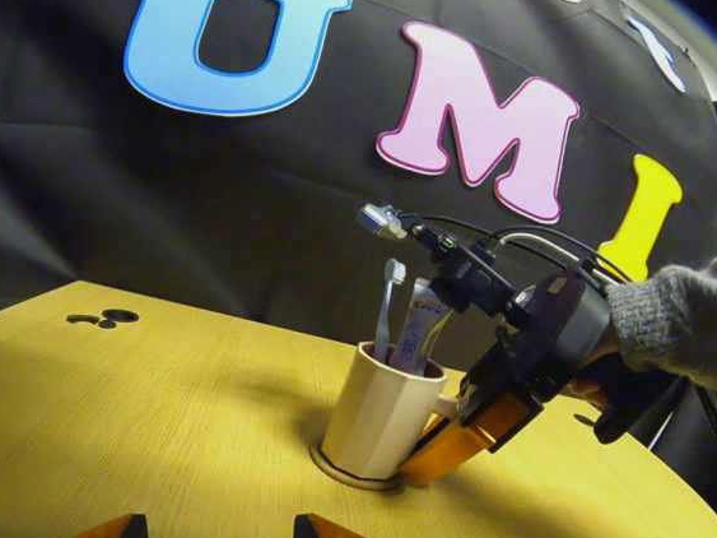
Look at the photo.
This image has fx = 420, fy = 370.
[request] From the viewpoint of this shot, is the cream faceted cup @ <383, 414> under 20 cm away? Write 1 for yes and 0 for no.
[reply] 0
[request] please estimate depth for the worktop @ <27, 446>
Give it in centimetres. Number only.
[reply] 18.3
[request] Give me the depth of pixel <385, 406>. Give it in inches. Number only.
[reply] 11.3
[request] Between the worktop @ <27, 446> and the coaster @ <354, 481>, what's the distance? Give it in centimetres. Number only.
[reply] 25.7
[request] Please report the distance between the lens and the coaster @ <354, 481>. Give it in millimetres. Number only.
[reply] 289
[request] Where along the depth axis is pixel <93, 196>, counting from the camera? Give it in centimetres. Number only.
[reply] 53.0
